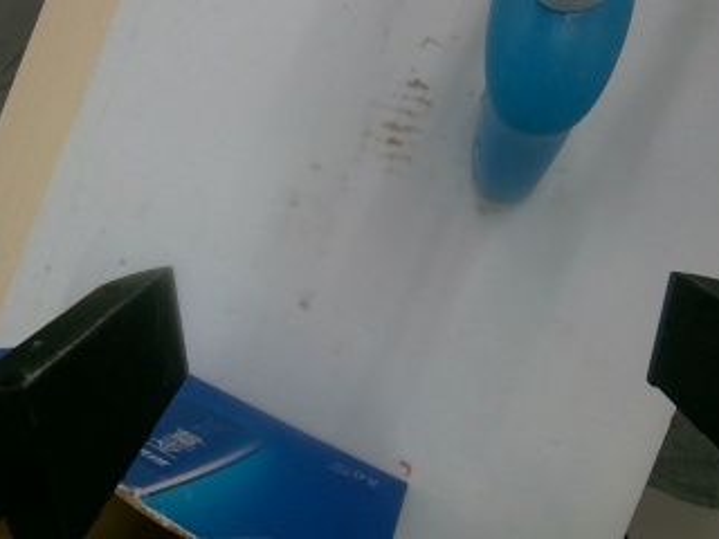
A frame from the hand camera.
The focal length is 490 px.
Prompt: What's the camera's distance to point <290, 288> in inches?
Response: 14.4

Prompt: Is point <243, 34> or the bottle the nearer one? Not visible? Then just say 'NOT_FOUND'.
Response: bottle

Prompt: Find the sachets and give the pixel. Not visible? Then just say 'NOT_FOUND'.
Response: NOT_FOUND

